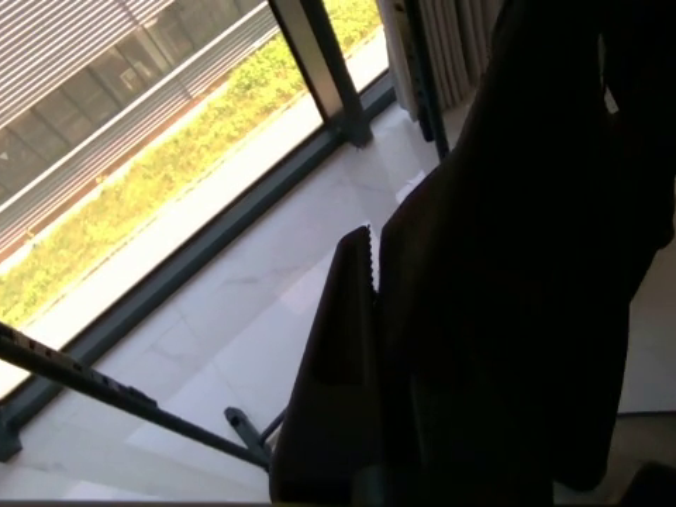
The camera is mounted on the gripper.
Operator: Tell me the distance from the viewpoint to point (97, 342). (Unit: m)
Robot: About 1.21 metres.
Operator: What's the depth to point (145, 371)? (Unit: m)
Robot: Depth: 1.17 metres.
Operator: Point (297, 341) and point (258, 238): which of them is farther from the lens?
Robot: Point (258, 238), by depth.
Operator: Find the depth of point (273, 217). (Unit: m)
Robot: Maybe 1.32 metres.
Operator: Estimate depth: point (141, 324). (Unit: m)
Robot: About 1.25 metres.
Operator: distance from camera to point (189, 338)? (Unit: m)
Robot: Close to 1.19 metres.
